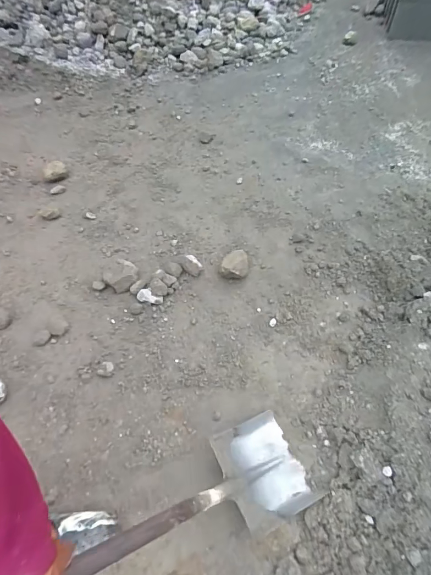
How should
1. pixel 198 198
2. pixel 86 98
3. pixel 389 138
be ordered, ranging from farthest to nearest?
pixel 86 98
pixel 389 138
pixel 198 198

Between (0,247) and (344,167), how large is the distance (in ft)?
4.91

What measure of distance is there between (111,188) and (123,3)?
1.49m

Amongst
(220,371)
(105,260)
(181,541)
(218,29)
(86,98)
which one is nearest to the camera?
(181,541)

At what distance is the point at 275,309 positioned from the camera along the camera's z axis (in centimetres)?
119.3

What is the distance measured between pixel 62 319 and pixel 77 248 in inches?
12.44

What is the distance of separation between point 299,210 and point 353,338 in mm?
590

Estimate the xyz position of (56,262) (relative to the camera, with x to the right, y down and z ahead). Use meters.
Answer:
(-0.593, -0.093, 1.326)

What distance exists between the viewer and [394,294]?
118.8 centimetres

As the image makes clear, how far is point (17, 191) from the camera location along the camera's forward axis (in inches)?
64.47

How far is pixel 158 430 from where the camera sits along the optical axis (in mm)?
981

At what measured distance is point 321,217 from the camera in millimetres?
1439

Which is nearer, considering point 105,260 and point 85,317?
point 85,317

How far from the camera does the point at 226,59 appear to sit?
7.606 ft

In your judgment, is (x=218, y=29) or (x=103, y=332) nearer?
(x=103, y=332)

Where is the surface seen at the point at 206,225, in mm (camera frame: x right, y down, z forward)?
(-36, -247, 1422)

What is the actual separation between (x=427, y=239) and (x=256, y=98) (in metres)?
1.25

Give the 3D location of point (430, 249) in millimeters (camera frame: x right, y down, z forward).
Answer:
(787, -140, 1304)

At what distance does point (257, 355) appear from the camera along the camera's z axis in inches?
43.70

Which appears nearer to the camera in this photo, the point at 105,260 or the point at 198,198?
the point at 105,260

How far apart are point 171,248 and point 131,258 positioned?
15.4 centimetres

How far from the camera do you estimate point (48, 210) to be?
1.48 meters

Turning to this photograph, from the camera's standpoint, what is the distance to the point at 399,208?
4.792ft
